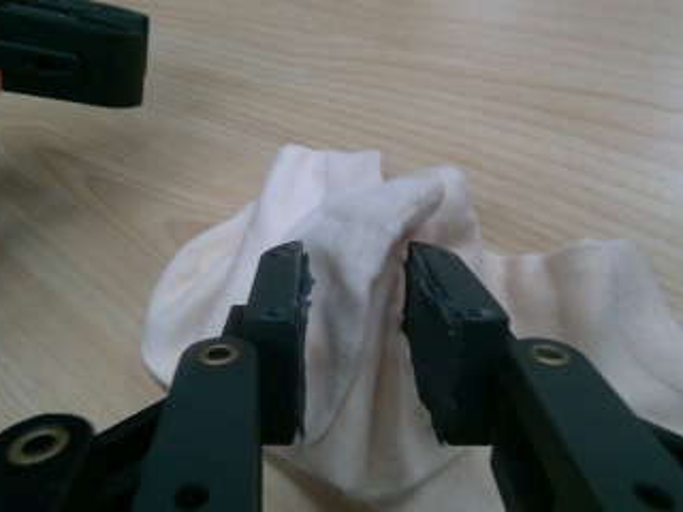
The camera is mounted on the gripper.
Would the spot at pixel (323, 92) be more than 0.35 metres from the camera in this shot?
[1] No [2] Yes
1
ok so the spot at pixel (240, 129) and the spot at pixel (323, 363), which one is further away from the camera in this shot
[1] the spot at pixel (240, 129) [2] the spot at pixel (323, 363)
1
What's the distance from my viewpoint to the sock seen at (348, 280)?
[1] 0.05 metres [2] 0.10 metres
2
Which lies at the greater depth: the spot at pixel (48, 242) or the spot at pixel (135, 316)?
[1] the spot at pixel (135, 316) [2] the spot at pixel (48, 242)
2
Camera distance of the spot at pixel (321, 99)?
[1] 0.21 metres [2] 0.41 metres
1
